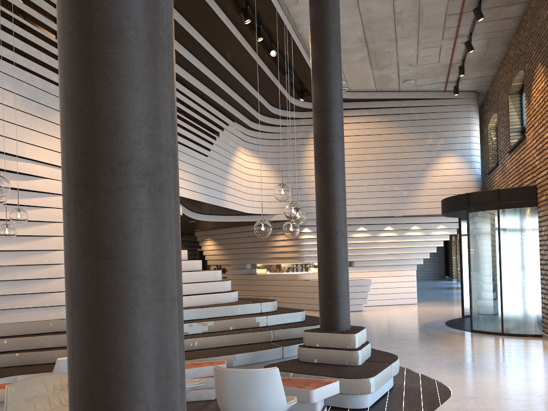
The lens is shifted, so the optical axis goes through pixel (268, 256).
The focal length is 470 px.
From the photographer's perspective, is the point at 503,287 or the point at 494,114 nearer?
the point at 503,287

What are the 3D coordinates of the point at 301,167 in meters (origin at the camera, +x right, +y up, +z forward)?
(0.95, 2.56, 13.62)

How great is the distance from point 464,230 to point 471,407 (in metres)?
7.61

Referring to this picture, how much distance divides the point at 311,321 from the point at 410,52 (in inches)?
269

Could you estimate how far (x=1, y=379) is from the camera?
5.29m

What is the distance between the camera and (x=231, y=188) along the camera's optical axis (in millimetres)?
11919

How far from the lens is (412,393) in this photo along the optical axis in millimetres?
5422

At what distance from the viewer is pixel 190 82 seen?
958cm

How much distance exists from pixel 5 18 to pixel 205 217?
7925 millimetres

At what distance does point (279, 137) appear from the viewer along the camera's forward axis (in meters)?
13.6

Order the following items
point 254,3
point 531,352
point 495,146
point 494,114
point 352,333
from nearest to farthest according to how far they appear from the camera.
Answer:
point 352,333
point 531,352
point 254,3
point 494,114
point 495,146

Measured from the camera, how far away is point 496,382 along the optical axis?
18.8 feet

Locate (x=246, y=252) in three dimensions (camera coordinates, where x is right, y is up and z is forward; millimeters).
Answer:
(-742, 124, 15865)

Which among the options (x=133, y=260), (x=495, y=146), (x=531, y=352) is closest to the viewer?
(x=133, y=260)

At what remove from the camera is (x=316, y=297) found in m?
14.1

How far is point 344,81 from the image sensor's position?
1220 cm

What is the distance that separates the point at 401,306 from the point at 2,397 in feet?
38.5

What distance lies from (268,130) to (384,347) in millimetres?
7694

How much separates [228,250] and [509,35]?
1023 centimetres

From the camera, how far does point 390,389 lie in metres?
5.60

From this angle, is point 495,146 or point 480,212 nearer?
point 480,212

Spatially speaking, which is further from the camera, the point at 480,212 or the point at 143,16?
the point at 480,212

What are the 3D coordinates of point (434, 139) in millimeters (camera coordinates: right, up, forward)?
(4693, 3301, 13359)
